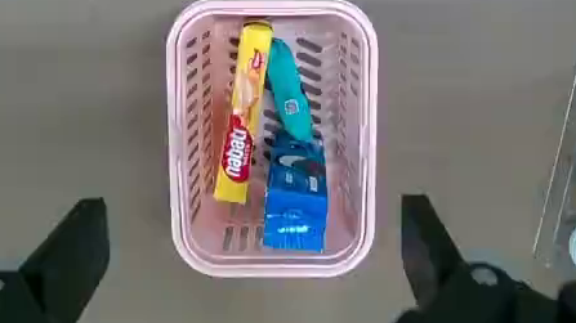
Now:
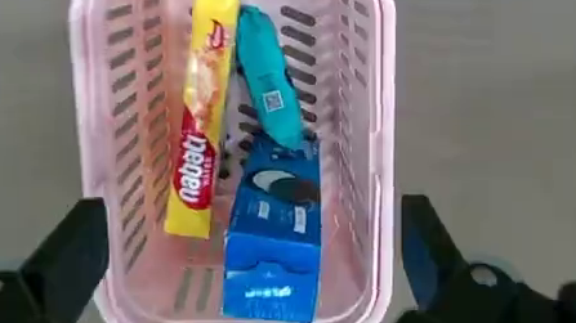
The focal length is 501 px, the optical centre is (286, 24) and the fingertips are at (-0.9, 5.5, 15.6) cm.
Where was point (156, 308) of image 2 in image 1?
[210, 248]
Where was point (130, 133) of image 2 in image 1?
[194, 126]
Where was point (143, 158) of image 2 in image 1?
[200, 145]
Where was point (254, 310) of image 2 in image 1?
[283, 242]
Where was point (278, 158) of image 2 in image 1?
[295, 148]
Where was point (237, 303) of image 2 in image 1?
[273, 236]
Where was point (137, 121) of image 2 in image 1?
[197, 118]
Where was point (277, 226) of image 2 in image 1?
[298, 187]
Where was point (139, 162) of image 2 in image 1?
[198, 148]
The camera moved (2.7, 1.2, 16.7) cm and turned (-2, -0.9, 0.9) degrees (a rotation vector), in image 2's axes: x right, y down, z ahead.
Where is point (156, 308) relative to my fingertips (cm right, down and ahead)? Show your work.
In image 1: (210, 248)
Lens distortion: small
With the camera's turn undone = (210, 248) rotated by (2, 0.9, -0.9) degrees = (222, 228)
Shift in y = 228 - 308 = -80 px
Pixels from centre = 228 - 24 = 204 px
Depth = (focal length × move down - pixels from centre × move ahead) / shift = (501 × 1.2 - 204 × 16.7) / (-80) = (601.2 - 3406.8) / (-80) = -2805.6 / (-80) = 35.1 cm
Right of the camera ≈ -9.2 cm
Down from the camera ≈ 20.2 cm
From the fingertips = (right, down, depth) - fingertips = (-9.2, 20.2, 35.1) - (-0.9, 5.5, 15.6) = (-8.3, 14.7, 19.5) cm
Between the fingers? no
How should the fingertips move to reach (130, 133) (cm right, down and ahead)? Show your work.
In image 1: (194, 126)
Lens distortion: small
With the camera's turn undone = (194, 126) rotated by (2, 0.9, -0.9) degrees = (204, 109)
Shift in x = 204 - 130 = 74 px
Pixels from centre = 204 - 286 = -82 px
Depth = (focal length × move right - pixels from centre × move ahead) / shift = (501 × 2.7 - (-82) × 16.7) / 74 = (1352.7 - (-1369.4)) / 74 = 2722.1 / 74 = 36.8 cm
Right of the camera = (x - centre x) × depth / focal length = (130 - 286) × 36.8 / 501 = -11.5 cm
Down from the camera = (y - centre y) × depth / focal length = (133 - 24) × 36.8 / 501 = 8.0 cm
From the fingertips = (right, down, depth) - fingertips = (-11.5, 8.0, 36.8) - (-0.9, 5.5, 15.6) = (-10.6, 2.5, 21.2) cm
Between the fingers? no
